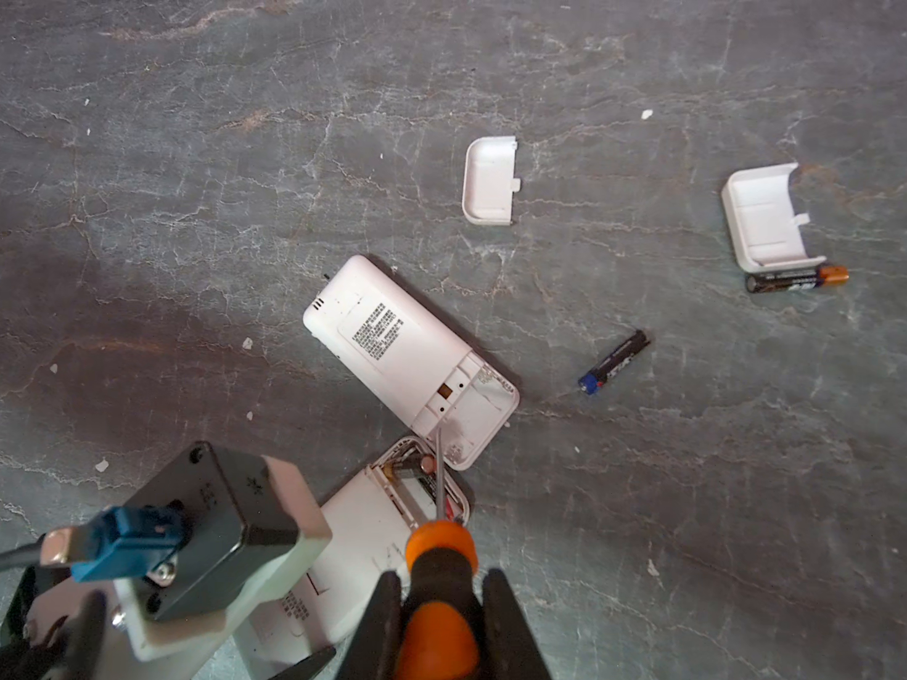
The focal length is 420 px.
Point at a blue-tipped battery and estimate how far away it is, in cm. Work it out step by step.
Position in the image: (615, 362)
Endpoints: (583, 391), (645, 333)
Apparent size = sqrt((645 - 583)**2 + (391 - 333)**2) = 85 px
True size ~ 4.4 cm
Depth = focal length * true size / apparent size = 420 * 4.4 / 85 = 21.7 cm
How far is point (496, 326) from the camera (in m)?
0.245
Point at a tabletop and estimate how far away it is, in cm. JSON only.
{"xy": [171, 192], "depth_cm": 30.6}
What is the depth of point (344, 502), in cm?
22.0
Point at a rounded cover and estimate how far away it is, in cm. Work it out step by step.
Position in the image: (488, 182)
Endpoints: (492, 136), (492, 225)
Apparent size = 225 - 136 = 89 px
True size ~ 5.9 cm
Depth = focal length * true size / apparent size = 420 * 5.9 / 89 = 27.8 cm
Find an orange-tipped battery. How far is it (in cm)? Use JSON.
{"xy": [798, 279], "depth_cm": 21.6}
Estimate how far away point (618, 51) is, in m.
0.274
